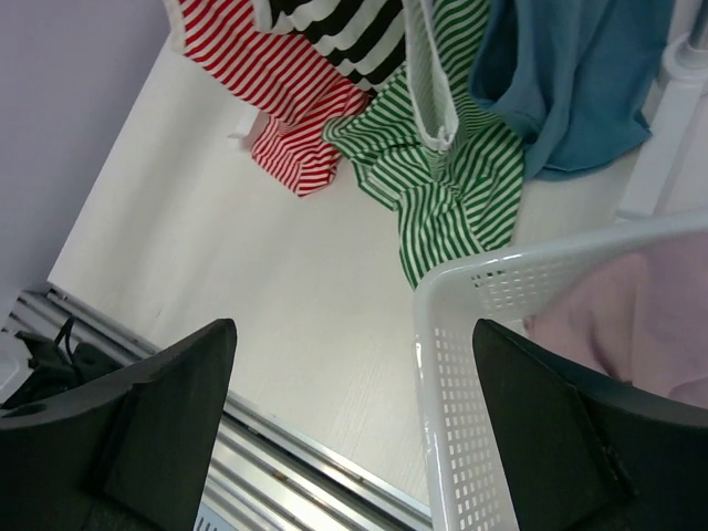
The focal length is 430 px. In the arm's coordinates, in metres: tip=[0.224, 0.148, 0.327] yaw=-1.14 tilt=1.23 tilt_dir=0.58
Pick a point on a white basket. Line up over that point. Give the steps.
White basket: at (505, 284)
Going straight down, the gripper lands at: (482, 386)
Gap right in the picture: about 0.037 m
Gap up in the picture: about 0.078 m
Picture right, in the arm's axes = (cos(yaw), sin(yaw)) = (cos(-1.14), sin(-1.14)) = (0.418, -0.909)
Picture up, in the arm's axes = (-sin(yaw), cos(yaw)) = (0.909, 0.418)
Move = gap right * picture right + gap up * picture up = 0.037 * (0.418, -0.909) + 0.078 * (0.909, 0.418) = (0.086, -0.001) m
Target = tip + move = (0.224, 0.148) + (0.086, -0.001) = (0.310, 0.147) m
Distance to move = sqrt(0.086^2 + (-0.001)^2) = 0.086 m
Lined up before the move (within 0.02 m)? 0.086 >= 0.02, so no
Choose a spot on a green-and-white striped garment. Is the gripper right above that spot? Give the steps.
Green-and-white striped garment: at (456, 196)
Going straight down, the gripper lands at: (482, 386)
Gap right in the picture: about -0.005 m
Gap up in the picture: about 0.196 m
Picture right, in the arm's axes = (cos(yaw), sin(yaw)) = (cos(-1.14), sin(-1.14)) = (0.418, -0.909)
Picture up, in the arm's axes = (-sin(yaw), cos(yaw)) = (0.909, 0.418)
Move = gap right * picture right + gap up * picture up = -0.005 * (0.418, -0.909) + 0.196 * (0.909, 0.418) = (0.176, 0.086) m
Target = tip + move = (0.224, 0.148) + (0.176, 0.086) = (0.400, 0.234) m
Distance to move = sqrt(0.176^2 + 0.086^2) = 0.196 m
Lined up (within 0.02 m)? 0.196 >= 0.02, so no
